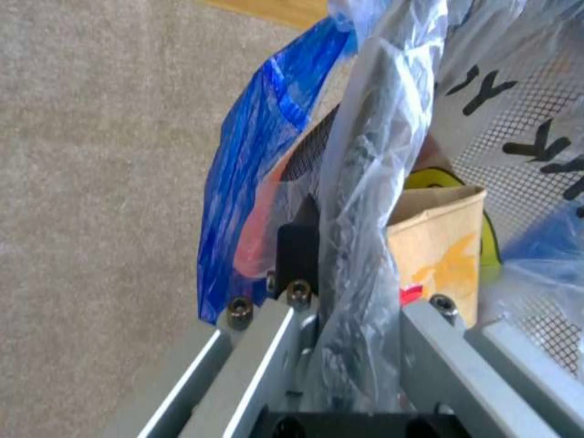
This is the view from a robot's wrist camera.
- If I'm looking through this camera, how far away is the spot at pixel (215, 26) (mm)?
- Approximately 589mm
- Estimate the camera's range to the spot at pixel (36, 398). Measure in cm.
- Approximately 31.9cm
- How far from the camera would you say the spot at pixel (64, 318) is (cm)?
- Approximately 35.0cm
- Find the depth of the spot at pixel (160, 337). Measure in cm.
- Approximately 38.6cm
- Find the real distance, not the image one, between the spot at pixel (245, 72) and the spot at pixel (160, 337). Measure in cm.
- Approximately 39.8cm
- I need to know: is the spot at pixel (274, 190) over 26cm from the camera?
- No
